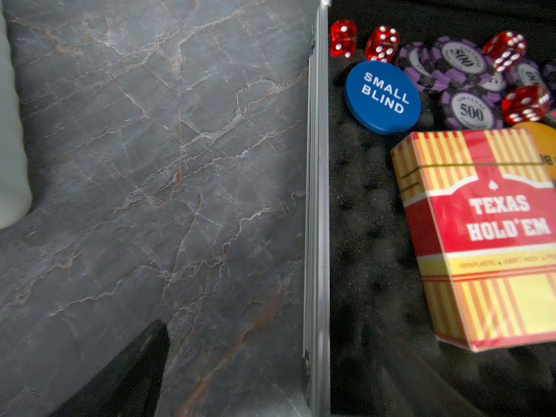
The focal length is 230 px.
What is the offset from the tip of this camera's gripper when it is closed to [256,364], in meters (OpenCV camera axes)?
(-0.005, 0.022, 0.018)

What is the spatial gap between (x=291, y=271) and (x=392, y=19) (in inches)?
6.26

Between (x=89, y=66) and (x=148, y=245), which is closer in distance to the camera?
(x=148, y=245)

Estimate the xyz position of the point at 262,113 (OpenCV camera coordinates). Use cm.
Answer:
(-1.0, -5.9, 15.3)

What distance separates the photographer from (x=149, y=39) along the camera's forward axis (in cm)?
15.8

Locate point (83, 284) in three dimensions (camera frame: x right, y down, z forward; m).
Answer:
(-0.098, 0.036, 0.112)

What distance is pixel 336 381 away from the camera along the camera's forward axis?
0.10m

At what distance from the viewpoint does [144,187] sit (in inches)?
5.10

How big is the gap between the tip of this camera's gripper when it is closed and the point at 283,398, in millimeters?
39

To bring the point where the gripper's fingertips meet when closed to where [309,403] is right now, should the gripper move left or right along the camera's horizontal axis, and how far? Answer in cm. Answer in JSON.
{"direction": "right", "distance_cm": 1.9}

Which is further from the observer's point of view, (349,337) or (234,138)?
(234,138)

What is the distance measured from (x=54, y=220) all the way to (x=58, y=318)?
0.05 meters

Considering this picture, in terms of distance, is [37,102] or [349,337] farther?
[37,102]

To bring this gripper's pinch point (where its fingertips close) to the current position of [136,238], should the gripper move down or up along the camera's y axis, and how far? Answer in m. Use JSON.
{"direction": "up", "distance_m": 0.033}

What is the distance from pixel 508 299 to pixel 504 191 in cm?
4.6

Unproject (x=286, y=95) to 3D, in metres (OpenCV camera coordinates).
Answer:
(0.005, -0.073, 0.160)

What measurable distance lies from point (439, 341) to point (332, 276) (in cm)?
5.5

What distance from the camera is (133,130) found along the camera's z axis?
0.452ft

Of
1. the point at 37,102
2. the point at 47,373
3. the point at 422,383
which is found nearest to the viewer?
the point at 422,383

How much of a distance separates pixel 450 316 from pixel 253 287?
0.09 metres

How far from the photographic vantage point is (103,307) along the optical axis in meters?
0.11

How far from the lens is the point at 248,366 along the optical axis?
0.11 m

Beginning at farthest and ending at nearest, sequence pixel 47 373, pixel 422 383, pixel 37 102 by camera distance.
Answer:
pixel 37 102 → pixel 47 373 → pixel 422 383

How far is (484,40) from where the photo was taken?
0.16 metres

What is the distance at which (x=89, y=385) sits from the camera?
0.199ft

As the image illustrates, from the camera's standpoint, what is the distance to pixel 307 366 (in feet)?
0.35

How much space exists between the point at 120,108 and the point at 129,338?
125 millimetres
